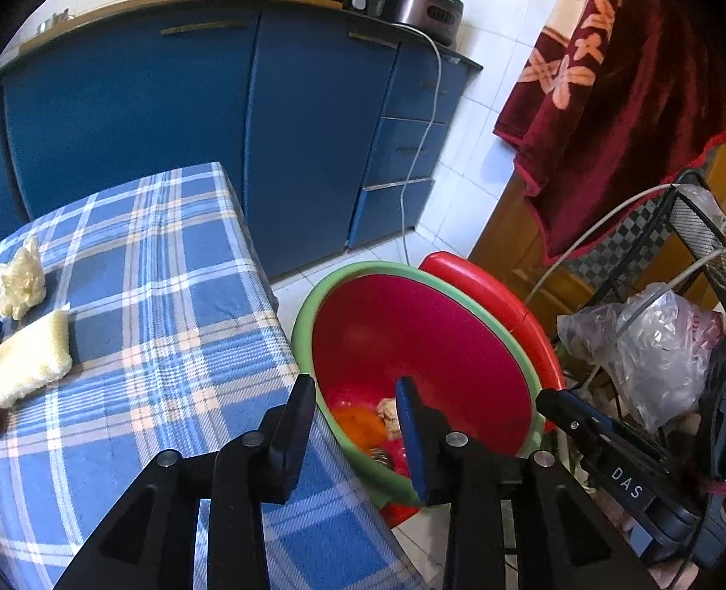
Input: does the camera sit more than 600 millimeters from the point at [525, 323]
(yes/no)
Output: No.
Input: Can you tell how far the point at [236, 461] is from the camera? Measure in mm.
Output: 64 millimeters.
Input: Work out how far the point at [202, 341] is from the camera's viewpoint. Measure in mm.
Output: 144 millimeters.
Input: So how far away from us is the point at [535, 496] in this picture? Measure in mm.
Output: 53 millimeters.
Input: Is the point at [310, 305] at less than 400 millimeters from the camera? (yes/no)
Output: Yes.
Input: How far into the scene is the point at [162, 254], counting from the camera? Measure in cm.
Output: 17.8 centimeters.
